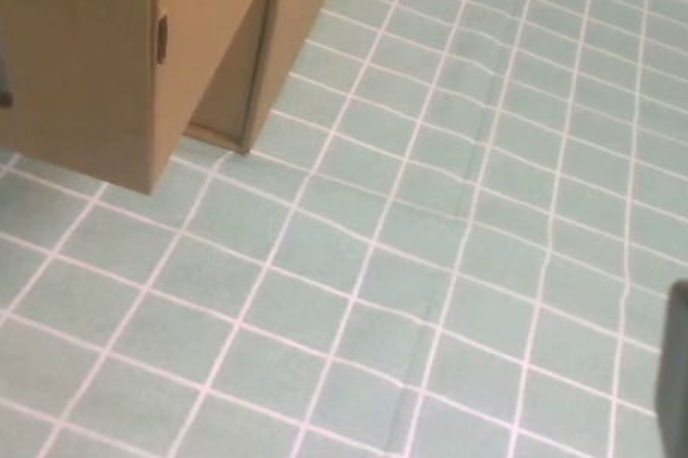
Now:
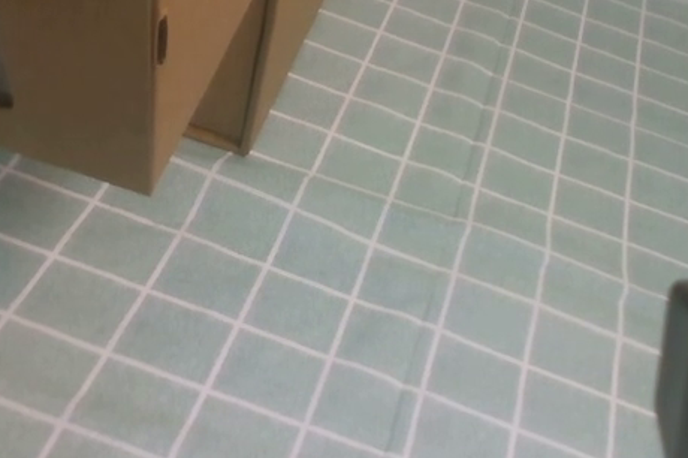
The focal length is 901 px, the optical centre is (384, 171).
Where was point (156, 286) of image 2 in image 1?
[156, 285]
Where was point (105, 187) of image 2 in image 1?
[105, 186]
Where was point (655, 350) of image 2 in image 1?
[656, 350]
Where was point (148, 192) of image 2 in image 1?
[148, 191]
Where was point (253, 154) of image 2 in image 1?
[254, 153]
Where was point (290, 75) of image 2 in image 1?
[291, 74]
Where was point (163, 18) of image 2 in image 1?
[163, 18]
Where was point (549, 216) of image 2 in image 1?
[550, 215]
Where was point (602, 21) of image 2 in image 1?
[604, 21]
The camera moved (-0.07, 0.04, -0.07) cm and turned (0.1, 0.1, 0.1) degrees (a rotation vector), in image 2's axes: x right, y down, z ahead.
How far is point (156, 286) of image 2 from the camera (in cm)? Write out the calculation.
In image 1: (156, 285)
Lens distortion: small
With the camera's turn undone = (156, 285) rotated by (-0.1, -0.1, -0.1) degrees = (154, 287)
Parallax in x = 154 - 156 = -2 px, too small to triangulate
Estimated depth: about 44.3 cm
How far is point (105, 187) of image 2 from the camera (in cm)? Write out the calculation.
In image 1: (105, 186)
Lens distortion: small
With the camera's turn undone = (105, 186) rotated by (-0.1, -0.1, -0.1) degrees = (103, 188)
Parallax in x = 103 - 105 = -2 px, too small to triangulate
Estimated depth: about 47.9 cm
